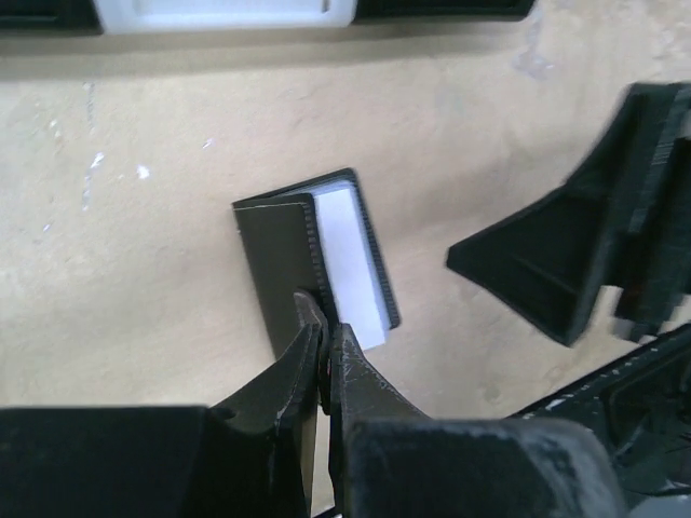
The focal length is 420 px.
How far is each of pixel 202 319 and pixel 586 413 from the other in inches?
12.10

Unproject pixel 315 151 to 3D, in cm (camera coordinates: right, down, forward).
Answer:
(-2.1, -6.7, 25.2)

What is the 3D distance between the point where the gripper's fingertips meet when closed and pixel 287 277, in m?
0.05

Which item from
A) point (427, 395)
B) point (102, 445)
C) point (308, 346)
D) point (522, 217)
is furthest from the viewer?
point (427, 395)

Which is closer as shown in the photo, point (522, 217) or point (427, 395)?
point (522, 217)

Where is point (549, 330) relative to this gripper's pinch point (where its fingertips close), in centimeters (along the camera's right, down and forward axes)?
(9.2, 0.4, 3.0)

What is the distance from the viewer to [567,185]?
161mm

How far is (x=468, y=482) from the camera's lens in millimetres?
29

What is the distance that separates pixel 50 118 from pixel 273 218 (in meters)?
0.13

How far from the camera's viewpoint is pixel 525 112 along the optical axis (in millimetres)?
302

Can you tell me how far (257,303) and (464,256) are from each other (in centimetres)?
12.0

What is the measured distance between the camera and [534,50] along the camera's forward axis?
11.89 inches

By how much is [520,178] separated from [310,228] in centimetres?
21.1

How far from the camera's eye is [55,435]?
1.23 inches

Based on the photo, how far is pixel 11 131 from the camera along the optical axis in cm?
20.0

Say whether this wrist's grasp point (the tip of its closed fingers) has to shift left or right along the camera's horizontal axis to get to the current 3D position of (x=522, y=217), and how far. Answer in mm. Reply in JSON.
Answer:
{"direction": "right", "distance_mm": 84}

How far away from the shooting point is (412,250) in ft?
0.91

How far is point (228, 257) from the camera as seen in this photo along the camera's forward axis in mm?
239

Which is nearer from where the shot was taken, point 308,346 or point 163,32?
point 308,346

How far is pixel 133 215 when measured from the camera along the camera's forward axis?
220 mm

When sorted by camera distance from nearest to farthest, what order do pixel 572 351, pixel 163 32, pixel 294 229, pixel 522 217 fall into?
pixel 294 229, pixel 522 217, pixel 163 32, pixel 572 351

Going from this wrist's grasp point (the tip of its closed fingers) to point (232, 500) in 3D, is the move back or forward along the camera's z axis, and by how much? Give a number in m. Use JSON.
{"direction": "back", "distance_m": 0.108}

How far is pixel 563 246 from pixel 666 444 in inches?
12.30

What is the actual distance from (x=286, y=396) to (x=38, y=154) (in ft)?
0.67

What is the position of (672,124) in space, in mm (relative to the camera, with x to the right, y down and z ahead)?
(101, -43, 130)

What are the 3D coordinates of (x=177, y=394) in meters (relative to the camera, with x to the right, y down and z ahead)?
(-0.097, 0.074, 0.234)

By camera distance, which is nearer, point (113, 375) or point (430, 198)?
point (113, 375)
